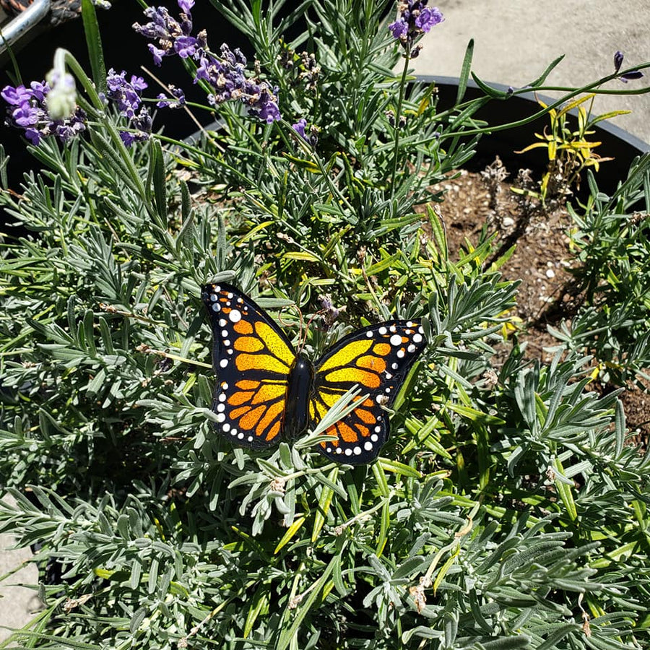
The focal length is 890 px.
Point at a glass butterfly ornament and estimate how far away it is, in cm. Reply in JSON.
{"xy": [301, 384], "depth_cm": 41.5}
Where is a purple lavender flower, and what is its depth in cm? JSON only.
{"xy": [130, 105], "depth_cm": 40.5}
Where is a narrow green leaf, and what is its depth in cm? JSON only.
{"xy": [465, 71], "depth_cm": 46.7}
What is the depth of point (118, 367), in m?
0.45
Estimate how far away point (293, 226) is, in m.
0.51
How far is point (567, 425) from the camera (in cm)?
41.8
